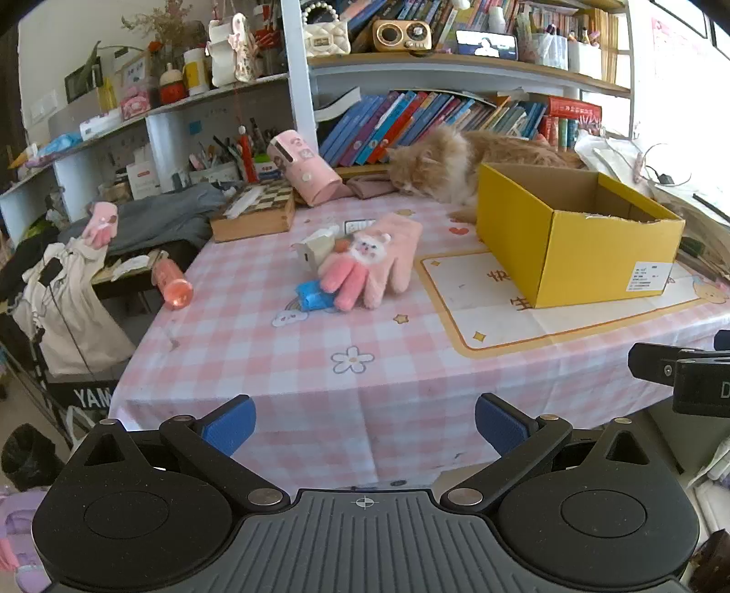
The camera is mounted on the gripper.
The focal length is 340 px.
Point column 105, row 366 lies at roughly 23 inches from the camera.
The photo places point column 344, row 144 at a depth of 31 inches.
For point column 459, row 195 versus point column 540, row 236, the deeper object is point column 459, row 195.
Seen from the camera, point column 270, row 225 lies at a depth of 23 inches.
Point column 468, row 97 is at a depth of 28 inches.
